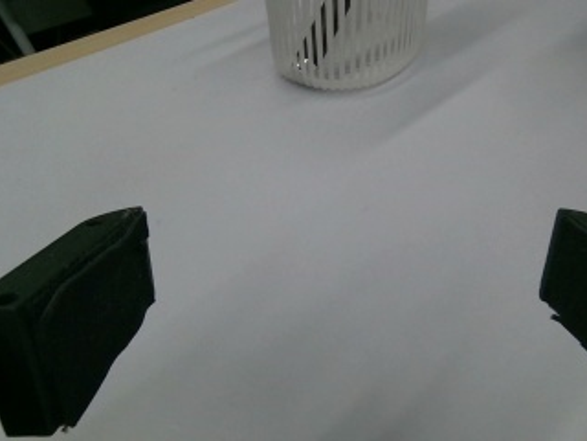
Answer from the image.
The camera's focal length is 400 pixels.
<question>Is it the case that the basket at column 347, row 41 lies farther from the camera than the point at column 499, row 57? Yes or no?</question>
<answer>no</answer>
<question>Could you estimate how far the point at column 171, row 357 is from the camera? Tell me briefly.</question>
<answer>Its depth is about 6.4 inches.</answer>
<question>Is the point at column 204, row 201 less than 3.7 inches out from the lens? Yes or no?</question>
<answer>no</answer>
<question>How do the point at column 520, row 298 and the point at column 30, row 320 compare, which is closer to the camera? Tell me briefly.</question>
<answer>That's the point at column 30, row 320.</answer>
<question>Depth estimate for the point at column 98, row 384, please. Tell me briefly.</question>
<answer>Looks like 2.9 inches.</answer>
<question>How far into the scene is the point at column 369, row 318, counting from the camera? Tell me briefly.</question>
<answer>6.6 inches from the camera.</answer>
<question>For the log: distance between the basket at column 347, row 41 and the point at column 171, row 357? Tell me briefly.</question>
<answer>roughly 8.4 inches</answer>
<question>Length of the straight line joining the point at column 204, row 201 and the point at column 98, row 384? Tell me briefly.</question>
<answer>They're about 6.2 inches apart.</answer>
